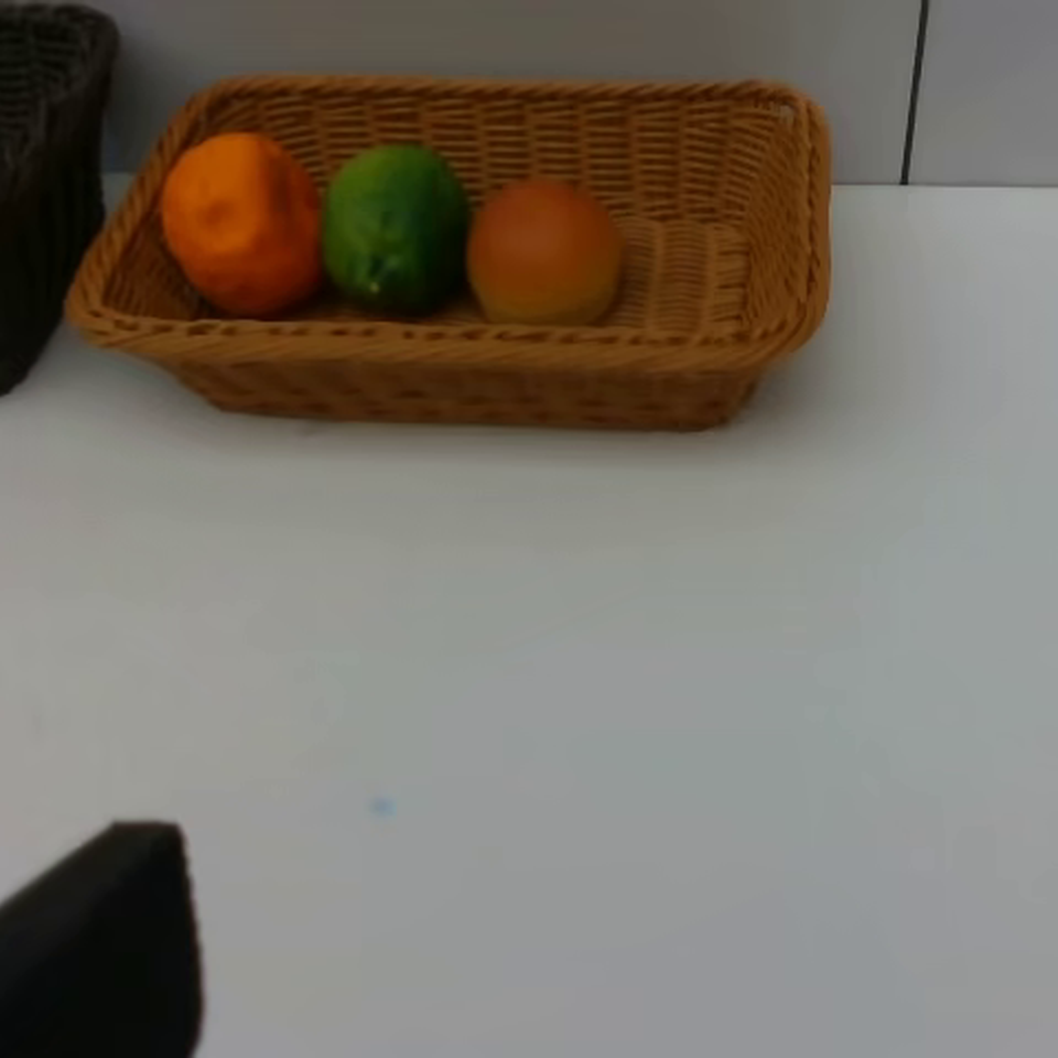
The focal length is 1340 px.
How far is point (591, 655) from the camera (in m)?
0.475
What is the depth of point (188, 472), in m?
0.543
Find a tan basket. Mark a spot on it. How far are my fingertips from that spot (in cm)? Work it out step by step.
Where the fingertips would meet: at (676, 866), depth ≈ 12.0 cm
Tan basket: at (488, 373), depth ≈ 51.2 cm
Ahead = object depth - fingertip depth = 51.2 - 12.0 = 39.2 cm
Right of the fingertips ≈ -6.4 cm
Down from the fingertips ≈ -9.1 cm
Total distance = √(ahead² + right² + down²) = √(39.2² + (-6.4)² + (-9.1)²) = 40.7 cm
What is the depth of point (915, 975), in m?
0.394
